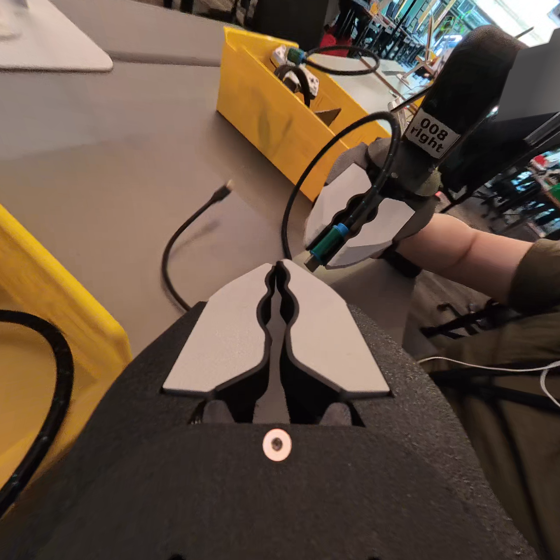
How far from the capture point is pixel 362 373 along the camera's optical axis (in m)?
0.07

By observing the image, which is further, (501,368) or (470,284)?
(470,284)

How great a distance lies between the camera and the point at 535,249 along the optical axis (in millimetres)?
345

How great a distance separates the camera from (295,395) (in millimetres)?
75

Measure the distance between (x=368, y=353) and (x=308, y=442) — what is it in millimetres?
35

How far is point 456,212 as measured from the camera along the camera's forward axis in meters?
3.18

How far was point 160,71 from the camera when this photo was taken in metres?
0.38

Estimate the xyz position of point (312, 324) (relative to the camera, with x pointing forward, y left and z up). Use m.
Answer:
(0.085, -0.012, -0.016)

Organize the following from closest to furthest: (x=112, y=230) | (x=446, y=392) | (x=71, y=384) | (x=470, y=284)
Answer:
(x=71, y=384)
(x=112, y=230)
(x=446, y=392)
(x=470, y=284)

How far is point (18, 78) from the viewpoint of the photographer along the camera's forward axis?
9.79 inches

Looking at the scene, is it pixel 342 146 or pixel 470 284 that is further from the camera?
pixel 470 284

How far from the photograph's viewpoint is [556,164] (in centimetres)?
375.0

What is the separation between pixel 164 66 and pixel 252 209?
0.31m

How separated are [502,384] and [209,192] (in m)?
0.43

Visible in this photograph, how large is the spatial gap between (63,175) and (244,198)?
7.39 inches

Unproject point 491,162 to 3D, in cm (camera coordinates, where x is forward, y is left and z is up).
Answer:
(159.7, -143.4, 79.8)

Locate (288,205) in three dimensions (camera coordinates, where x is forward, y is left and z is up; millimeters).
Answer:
(339, -13, 107)

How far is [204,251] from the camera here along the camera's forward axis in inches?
10.02

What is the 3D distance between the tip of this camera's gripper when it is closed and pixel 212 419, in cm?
9.8

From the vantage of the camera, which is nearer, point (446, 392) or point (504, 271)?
point (446, 392)

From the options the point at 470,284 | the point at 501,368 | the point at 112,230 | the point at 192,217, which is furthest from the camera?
the point at 470,284

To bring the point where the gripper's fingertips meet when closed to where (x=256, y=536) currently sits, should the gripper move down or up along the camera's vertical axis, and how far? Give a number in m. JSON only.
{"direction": "down", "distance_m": 0.050}

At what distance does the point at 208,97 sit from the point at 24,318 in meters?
0.43

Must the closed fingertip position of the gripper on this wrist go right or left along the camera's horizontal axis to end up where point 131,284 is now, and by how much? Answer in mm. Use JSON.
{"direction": "left", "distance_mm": 128}

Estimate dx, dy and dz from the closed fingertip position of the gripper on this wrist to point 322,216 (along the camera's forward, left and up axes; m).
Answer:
(0.032, -0.033, 0.039)

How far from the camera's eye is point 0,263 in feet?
0.42

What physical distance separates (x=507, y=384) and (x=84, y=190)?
1.670 ft
